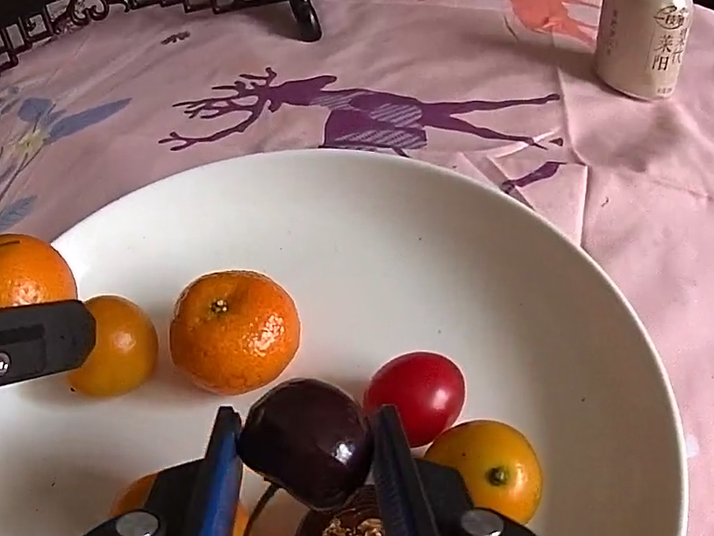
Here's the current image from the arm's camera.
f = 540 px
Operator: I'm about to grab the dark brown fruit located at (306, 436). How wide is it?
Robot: around 2.8 centimetres
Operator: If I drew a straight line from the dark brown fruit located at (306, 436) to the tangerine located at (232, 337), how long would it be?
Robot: around 6.8 centimetres
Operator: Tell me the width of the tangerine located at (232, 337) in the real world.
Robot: around 4.3 centimetres
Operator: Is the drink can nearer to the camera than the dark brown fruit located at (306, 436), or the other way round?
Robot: the dark brown fruit
